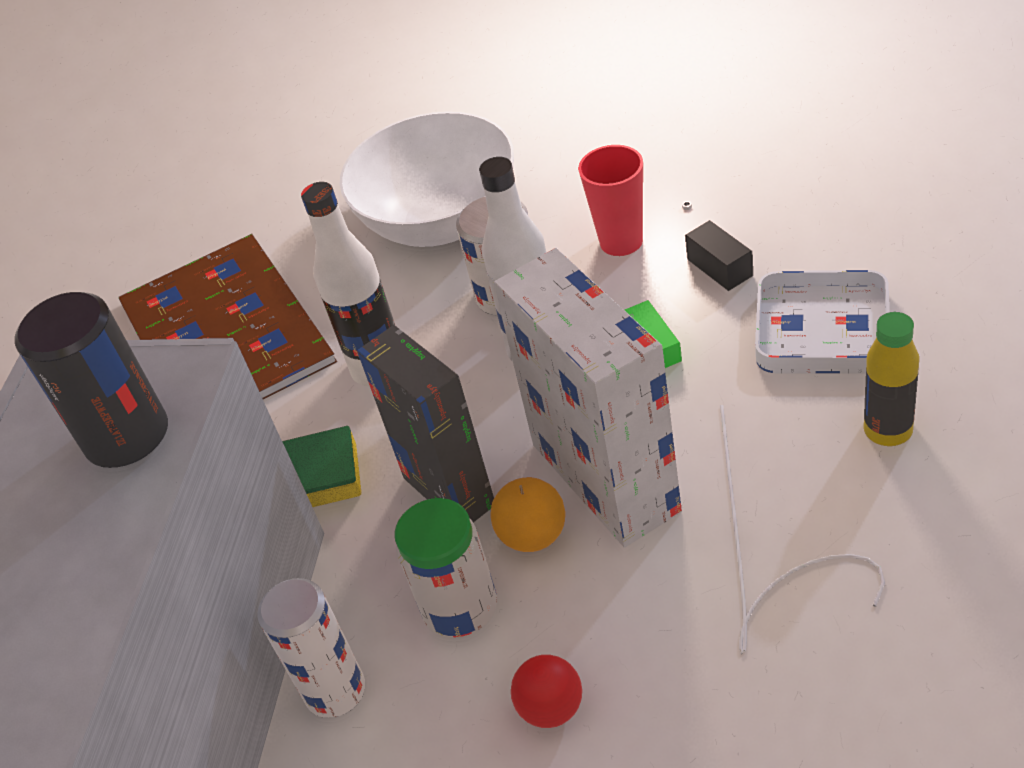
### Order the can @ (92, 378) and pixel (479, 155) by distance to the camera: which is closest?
The can @ (92, 378).

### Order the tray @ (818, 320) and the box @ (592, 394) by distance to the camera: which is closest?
The box.

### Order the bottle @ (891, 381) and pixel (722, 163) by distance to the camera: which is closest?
The bottle @ (891, 381).

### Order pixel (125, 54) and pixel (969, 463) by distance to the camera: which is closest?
Pixel (969, 463).

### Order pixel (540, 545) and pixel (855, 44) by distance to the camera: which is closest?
Pixel (540, 545).

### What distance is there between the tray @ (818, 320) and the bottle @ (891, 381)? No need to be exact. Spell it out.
Nineteen centimetres.

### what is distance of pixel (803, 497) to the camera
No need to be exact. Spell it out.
One hundred fourteen centimetres.

